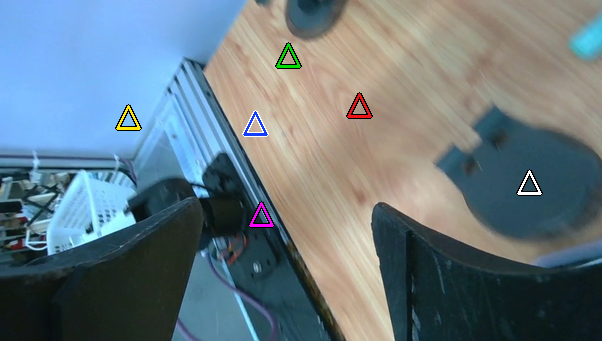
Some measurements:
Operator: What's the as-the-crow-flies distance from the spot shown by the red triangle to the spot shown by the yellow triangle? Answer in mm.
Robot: 492 mm.
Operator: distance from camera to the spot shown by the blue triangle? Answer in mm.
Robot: 450 mm.
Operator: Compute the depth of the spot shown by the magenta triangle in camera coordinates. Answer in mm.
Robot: 438 mm.
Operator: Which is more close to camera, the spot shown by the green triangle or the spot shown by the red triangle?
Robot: The spot shown by the red triangle.
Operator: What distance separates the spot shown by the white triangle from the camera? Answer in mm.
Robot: 200 mm.
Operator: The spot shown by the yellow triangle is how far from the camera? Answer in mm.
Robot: 611 mm.
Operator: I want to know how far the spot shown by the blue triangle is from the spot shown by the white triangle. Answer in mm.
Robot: 339 mm.
